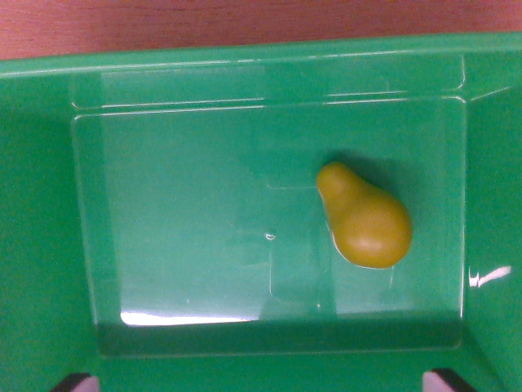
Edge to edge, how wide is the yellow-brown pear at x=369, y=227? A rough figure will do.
The yellow-brown pear at x=369, y=227 measures 82 millimeters across.
